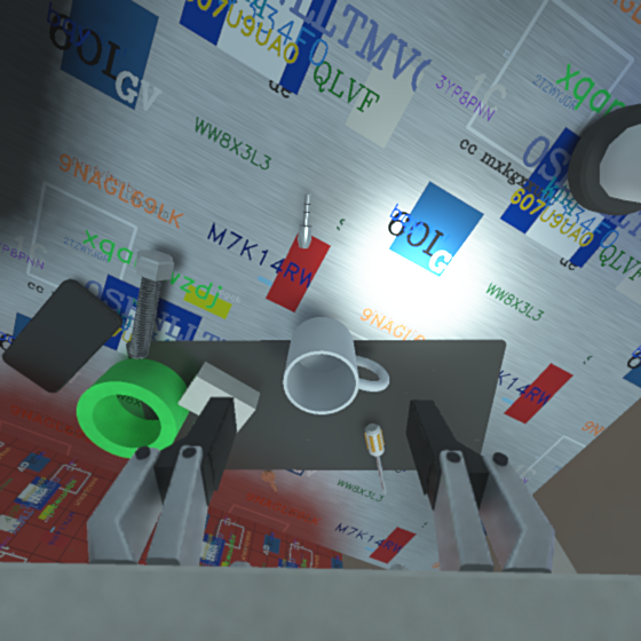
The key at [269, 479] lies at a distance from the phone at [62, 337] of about 31 cm.
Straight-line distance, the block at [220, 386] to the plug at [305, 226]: 20 cm.
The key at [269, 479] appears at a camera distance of 49 cm.
